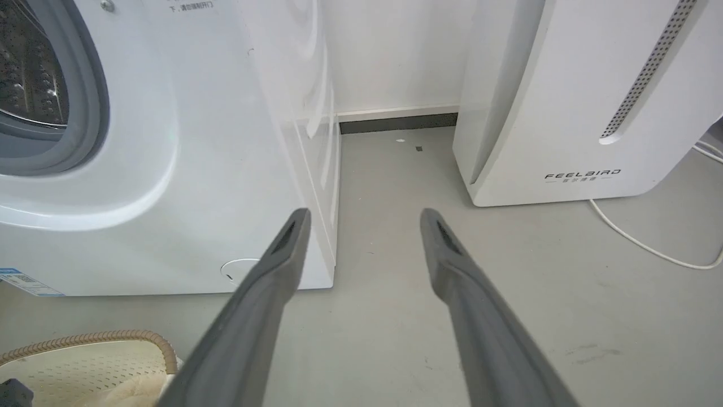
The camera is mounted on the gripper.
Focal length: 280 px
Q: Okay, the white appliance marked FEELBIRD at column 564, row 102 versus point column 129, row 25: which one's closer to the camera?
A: Pretty sure it's point column 129, row 25.
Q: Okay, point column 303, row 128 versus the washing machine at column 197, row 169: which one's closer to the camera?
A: Pretty sure it's the washing machine at column 197, row 169.
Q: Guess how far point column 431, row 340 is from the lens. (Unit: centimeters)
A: 45.2 cm or so.
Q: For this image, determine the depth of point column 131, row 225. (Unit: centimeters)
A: Its depth is about 34.5 cm.
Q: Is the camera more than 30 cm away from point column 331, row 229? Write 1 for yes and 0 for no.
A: 1
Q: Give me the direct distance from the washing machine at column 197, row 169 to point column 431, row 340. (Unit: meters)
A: roughly 0.418 m
